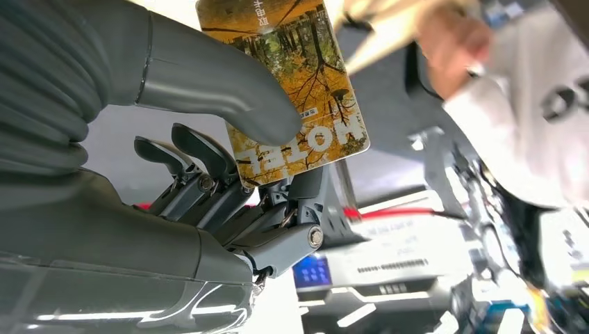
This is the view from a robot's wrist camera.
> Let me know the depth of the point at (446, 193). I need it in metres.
I'd say 3.418 metres.
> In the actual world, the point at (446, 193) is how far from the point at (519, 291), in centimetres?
It's about 182.5 centimetres.
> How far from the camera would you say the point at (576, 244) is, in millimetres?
1520 millimetres.
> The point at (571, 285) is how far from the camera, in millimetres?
Maybe 1505 millimetres.
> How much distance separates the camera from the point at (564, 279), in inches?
It's 59.6 inches away.
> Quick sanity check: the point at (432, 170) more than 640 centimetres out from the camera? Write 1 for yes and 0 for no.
0
